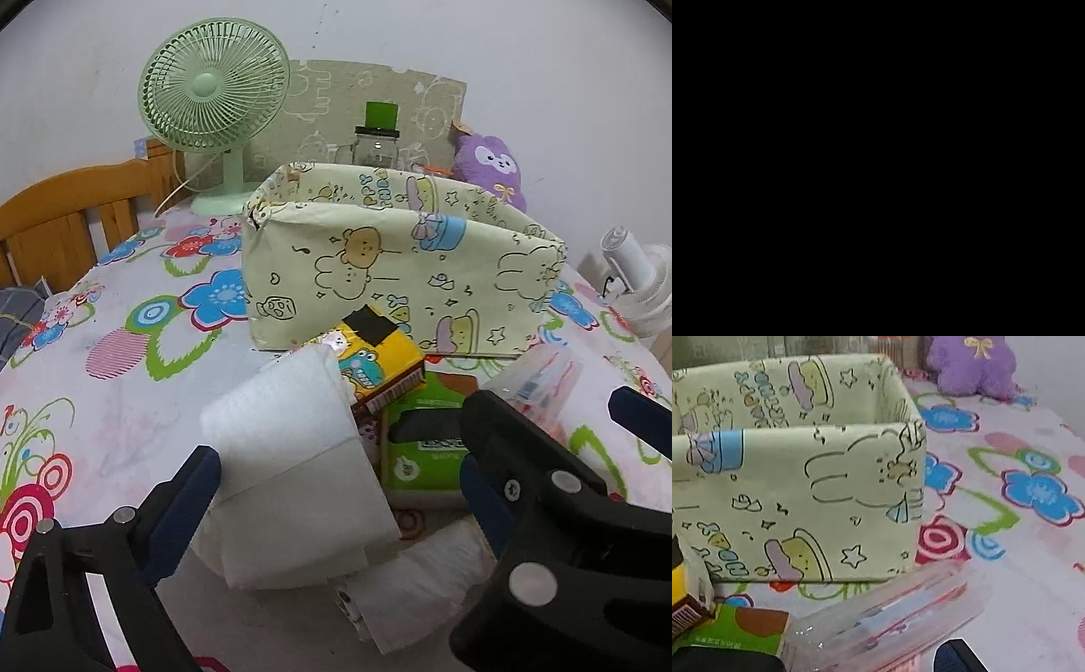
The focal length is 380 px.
**Question:** Please compute the straight-line distance between point (x=868, y=461) and the pale green cartoon-print fabric bin seen at (x=762, y=484). (in millimeters) Roughly is fine.
**Answer:** 50 millimetres

**Question:** Please compute the straight-line distance between point (x=807, y=441) and point (x=704, y=407). (in millimeters) Roughly is fine.
**Answer:** 178 millimetres

**Question:** Please compute the straight-line distance between point (x=931, y=647) and point (x=981, y=658). (in millimeters) Roughly is fine.
**Answer:** 28 millimetres

**Question:** Please compute the straight-line distance between point (x=1008, y=502) and point (x=1017, y=376). (in millimeters) Roughly is fine.
**Answer:** 464 millimetres

